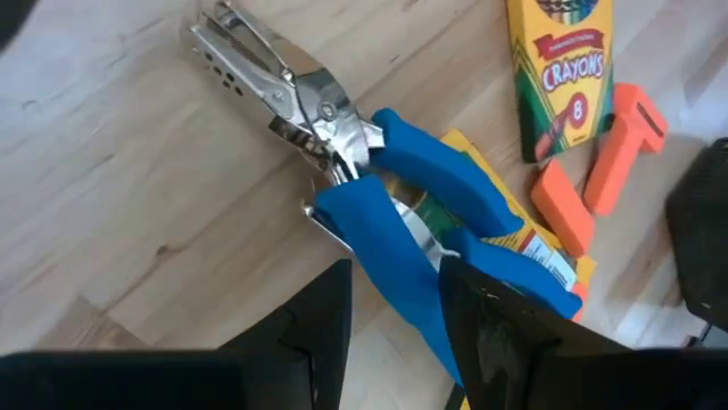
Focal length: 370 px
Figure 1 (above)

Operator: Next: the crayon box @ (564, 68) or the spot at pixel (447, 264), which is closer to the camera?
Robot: the spot at pixel (447, 264)
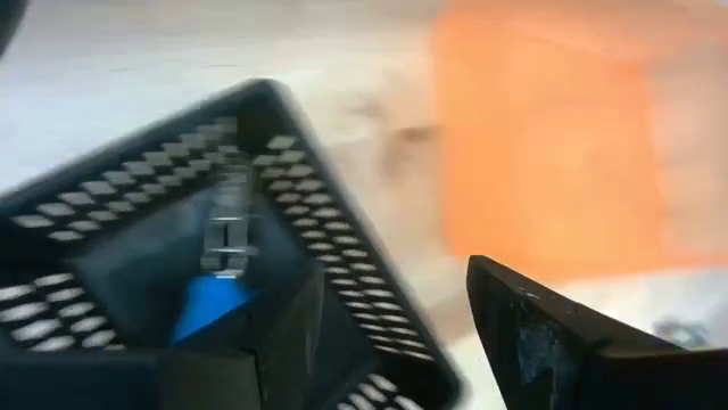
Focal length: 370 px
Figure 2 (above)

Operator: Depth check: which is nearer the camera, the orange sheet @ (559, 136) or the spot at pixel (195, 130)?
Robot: the spot at pixel (195, 130)
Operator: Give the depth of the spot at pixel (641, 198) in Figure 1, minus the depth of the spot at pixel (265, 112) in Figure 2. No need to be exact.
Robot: 124 mm
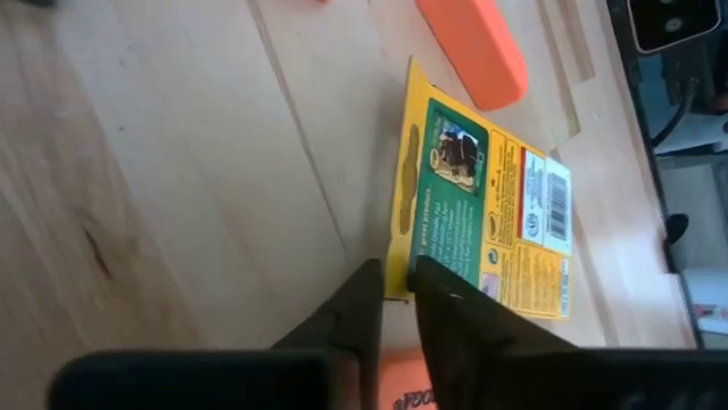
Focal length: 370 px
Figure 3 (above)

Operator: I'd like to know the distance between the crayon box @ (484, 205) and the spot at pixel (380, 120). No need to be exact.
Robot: about 46 mm
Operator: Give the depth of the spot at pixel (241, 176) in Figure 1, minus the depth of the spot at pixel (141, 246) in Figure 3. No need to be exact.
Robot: 45 mm
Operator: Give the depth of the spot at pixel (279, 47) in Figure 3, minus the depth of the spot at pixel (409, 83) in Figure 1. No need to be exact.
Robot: -47 mm
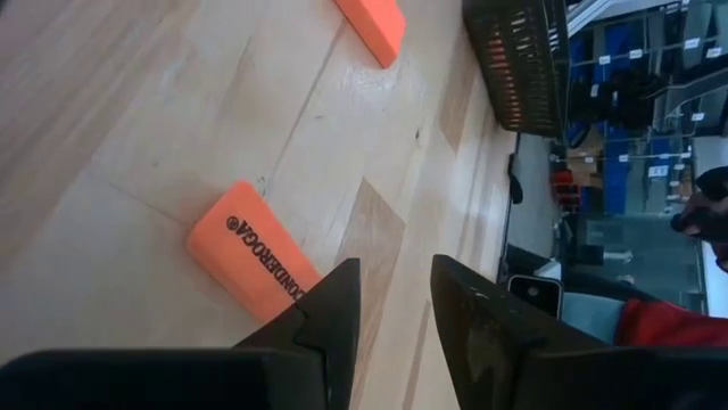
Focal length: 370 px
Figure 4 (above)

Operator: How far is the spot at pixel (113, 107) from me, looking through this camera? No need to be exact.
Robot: about 116 mm
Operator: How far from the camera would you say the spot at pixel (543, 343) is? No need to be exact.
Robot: about 58 mm
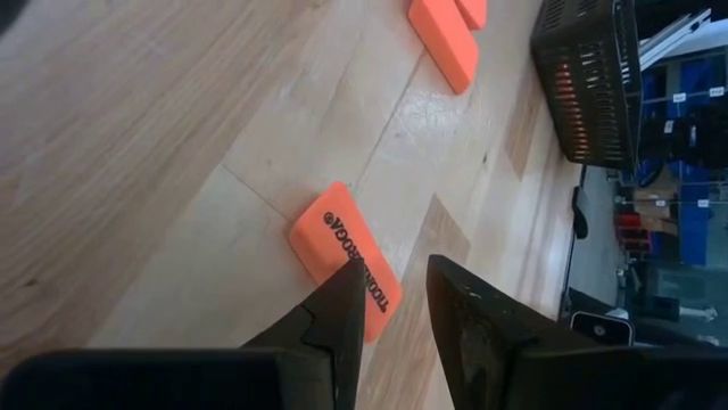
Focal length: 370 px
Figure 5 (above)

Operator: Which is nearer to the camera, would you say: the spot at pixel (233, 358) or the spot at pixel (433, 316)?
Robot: the spot at pixel (233, 358)
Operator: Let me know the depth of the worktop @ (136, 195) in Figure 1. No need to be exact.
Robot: about 109 mm
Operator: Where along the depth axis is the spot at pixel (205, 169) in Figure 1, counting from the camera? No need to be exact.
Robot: about 117 mm
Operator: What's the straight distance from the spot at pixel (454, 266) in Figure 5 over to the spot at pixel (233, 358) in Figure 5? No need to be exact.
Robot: about 71 mm
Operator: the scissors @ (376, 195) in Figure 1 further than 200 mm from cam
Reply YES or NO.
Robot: NO
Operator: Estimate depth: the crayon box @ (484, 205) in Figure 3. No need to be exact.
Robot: about 127 mm
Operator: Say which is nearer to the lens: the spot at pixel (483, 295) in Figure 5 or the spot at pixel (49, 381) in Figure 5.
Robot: the spot at pixel (49, 381) in Figure 5
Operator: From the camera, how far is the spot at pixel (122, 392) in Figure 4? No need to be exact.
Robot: about 35 mm
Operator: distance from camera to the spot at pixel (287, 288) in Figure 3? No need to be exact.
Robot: about 97 mm
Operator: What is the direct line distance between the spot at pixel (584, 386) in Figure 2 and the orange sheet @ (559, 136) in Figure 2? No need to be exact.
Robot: about 259 mm
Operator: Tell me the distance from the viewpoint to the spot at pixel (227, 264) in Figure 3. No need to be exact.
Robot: about 89 mm
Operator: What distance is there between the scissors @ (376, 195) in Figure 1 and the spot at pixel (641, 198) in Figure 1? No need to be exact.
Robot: about 242 mm
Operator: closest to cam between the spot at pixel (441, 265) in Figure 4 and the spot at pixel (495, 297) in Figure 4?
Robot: the spot at pixel (495, 297) in Figure 4
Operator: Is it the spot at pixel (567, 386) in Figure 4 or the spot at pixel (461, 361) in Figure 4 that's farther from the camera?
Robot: the spot at pixel (461, 361) in Figure 4
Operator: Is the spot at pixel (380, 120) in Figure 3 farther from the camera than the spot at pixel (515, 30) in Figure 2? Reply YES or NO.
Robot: NO
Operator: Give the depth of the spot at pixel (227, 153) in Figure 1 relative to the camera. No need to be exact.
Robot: about 119 mm
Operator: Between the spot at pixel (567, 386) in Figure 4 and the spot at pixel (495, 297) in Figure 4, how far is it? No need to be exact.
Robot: about 30 mm
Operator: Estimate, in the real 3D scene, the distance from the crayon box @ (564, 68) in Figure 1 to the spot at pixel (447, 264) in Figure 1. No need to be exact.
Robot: about 138 mm
